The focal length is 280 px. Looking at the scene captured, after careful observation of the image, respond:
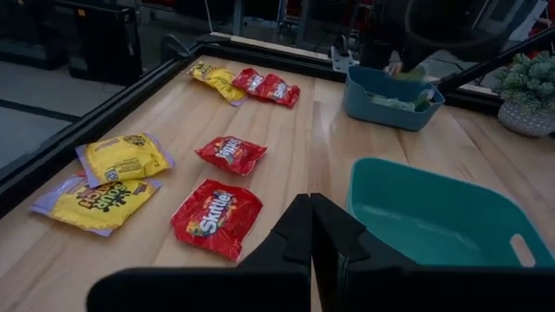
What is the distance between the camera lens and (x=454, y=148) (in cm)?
44.6

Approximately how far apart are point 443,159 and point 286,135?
234 mm

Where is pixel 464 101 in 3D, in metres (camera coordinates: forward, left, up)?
(0.583, -0.387, 0.119)

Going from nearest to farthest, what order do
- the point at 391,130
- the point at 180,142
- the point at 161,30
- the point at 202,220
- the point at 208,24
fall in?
the point at 202,220 → the point at 180,142 → the point at 391,130 → the point at 208,24 → the point at 161,30

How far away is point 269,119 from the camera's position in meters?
0.424

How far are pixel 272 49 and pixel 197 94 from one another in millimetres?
266

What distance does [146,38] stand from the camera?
2.811 metres

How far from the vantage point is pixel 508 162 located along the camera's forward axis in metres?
0.437

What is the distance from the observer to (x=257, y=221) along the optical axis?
265 mm

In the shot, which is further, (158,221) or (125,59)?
(125,59)

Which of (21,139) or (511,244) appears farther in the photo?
(21,139)

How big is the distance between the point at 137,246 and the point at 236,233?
80 mm

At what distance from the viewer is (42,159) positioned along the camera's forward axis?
0.858 ft

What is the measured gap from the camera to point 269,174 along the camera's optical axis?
1.059ft

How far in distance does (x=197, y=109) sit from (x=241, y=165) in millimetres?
156

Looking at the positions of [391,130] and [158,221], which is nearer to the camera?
[158,221]

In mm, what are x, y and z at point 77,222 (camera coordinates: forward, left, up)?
(225, 163, -52)

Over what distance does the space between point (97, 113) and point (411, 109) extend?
446 mm

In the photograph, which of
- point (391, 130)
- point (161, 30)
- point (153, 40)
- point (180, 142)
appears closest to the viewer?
point (180, 142)

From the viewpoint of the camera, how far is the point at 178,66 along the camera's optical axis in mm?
499

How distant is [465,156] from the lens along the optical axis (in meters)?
0.430

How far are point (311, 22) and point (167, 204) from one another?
307.0cm

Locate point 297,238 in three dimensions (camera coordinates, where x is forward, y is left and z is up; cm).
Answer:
(7.0, -0.4, -2.0)
